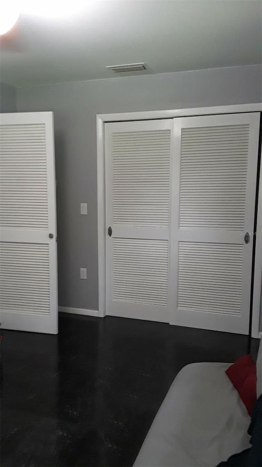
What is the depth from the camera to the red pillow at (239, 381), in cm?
164.6
